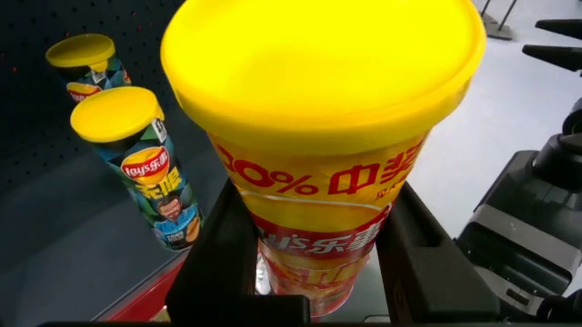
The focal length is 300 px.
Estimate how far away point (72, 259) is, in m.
0.39
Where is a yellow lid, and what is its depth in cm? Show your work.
Position in the image: (306, 76)
Endpoints: (167, 77), (470, 77)
Size in the image = 470 − 167 = 303 px
Actual size ≈ 5.1 cm
Distance from the camera = focal length × actual size ÷ size in the image = 300 × 5.1 ÷ 303 = 5.0 cm
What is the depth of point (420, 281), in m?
0.07
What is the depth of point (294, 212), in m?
0.07
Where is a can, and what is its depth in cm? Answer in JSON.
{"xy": [82, 57], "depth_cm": 32.9}
